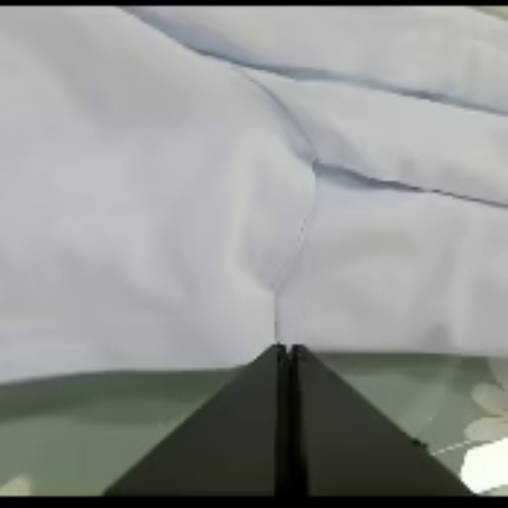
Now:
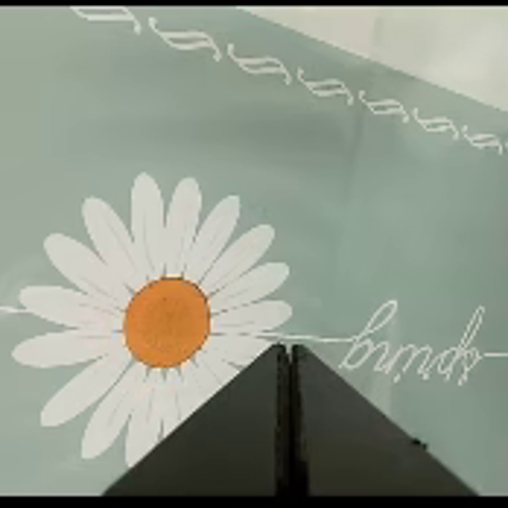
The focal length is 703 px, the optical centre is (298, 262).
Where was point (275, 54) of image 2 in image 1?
out of view
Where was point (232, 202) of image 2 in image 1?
out of view
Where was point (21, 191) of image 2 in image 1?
out of view
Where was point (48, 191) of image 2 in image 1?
out of view
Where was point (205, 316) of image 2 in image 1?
out of view
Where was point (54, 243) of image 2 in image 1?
out of view
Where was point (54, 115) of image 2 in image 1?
out of view
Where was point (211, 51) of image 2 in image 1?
out of view
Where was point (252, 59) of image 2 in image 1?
out of view
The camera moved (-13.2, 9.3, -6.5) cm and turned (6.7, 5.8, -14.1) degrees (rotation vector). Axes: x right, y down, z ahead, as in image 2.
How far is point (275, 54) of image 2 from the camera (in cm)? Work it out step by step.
Match in image 1: out of view, so can't triangulate
Estimated depth ≈ 30.0 cm
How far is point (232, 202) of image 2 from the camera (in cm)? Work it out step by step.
Match in image 1: out of view, so can't triangulate
Estimated depth ≈ 29.6 cm
